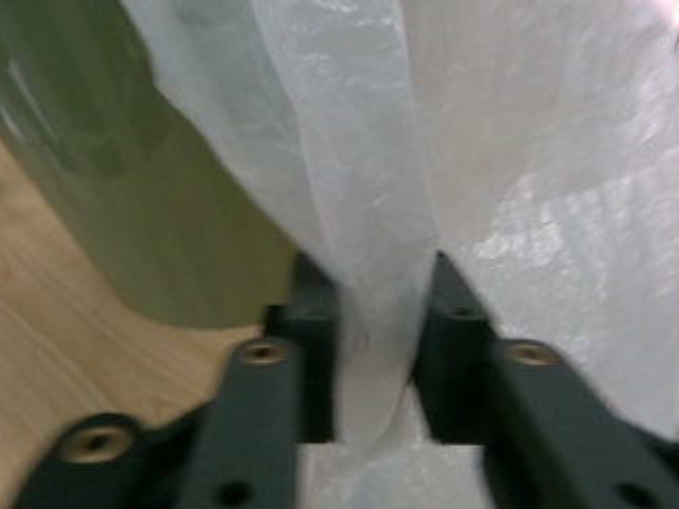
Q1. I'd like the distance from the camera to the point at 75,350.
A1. The z-distance from the camera to the point at 75,350 is 8.4 inches.

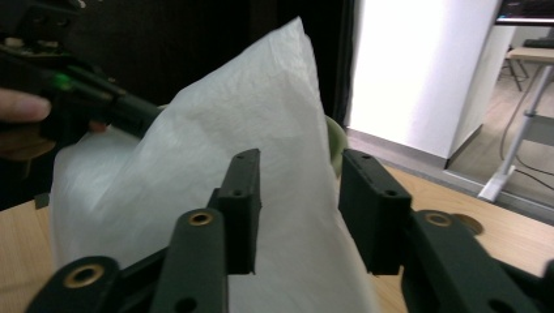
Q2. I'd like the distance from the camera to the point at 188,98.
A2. The z-distance from the camera to the point at 188,98 is 5.6 inches.

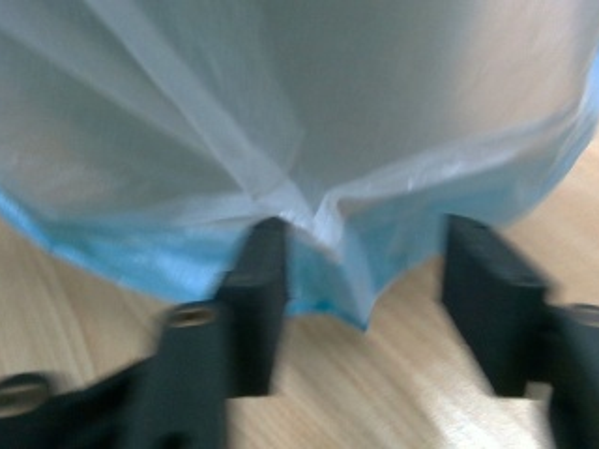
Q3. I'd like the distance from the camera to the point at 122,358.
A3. The z-distance from the camera to the point at 122,358 is 6.2 inches.

